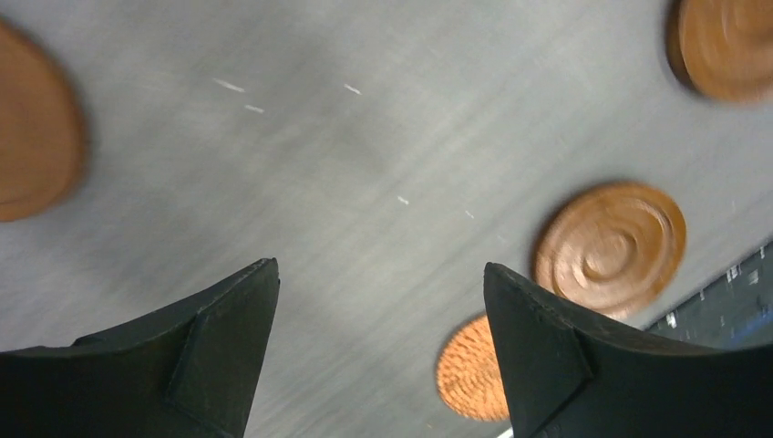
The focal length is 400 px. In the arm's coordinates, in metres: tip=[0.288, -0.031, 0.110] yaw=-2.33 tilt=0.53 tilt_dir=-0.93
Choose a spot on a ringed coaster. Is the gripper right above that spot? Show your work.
Ringed coaster: at (41, 116)
Spot straight below the gripper: (365, 194)
Offset right in the image ≈ -0.165 m
Offset up in the image ≈ 0.050 m
Image right, in the arm's axes = (cos(yaw), sin(yaw)) = (cos(-2.33), sin(-2.33)) = (-0.688, -0.725)
Image up, in the arm's axes = (-sin(yaw), cos(yaw)) = (0.725, -0.688)
Move = offset right · image right + offset up · image up = -0.165 · (-0.688, -0.725) + 0.050 · (0.725, -0.688) = (0.150, 0.085) m
New position = tip + move = (0.288, -0.031) + (0.150, 0.085) = (0.438, 0.054) m
Length of the move = √(0.150² + 0.085²) = 0.172 m
Lined up (within 0.02 m)? 0.172 ≥ 0.02, so no
